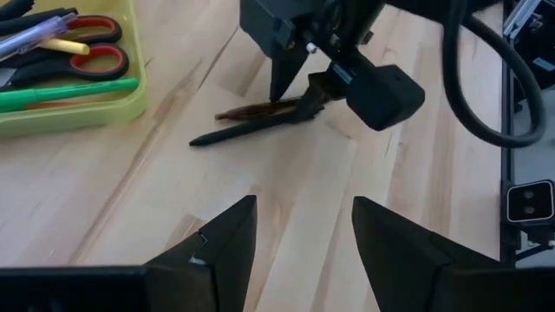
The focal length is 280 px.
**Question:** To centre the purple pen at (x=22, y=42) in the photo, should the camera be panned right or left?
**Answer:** Left

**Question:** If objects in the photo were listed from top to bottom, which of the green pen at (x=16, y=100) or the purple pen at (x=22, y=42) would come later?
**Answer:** The green pen

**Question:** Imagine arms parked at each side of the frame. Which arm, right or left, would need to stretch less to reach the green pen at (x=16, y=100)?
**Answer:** Left

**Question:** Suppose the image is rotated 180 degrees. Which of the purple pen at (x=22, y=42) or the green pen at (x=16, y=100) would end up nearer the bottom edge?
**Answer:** The purple pen

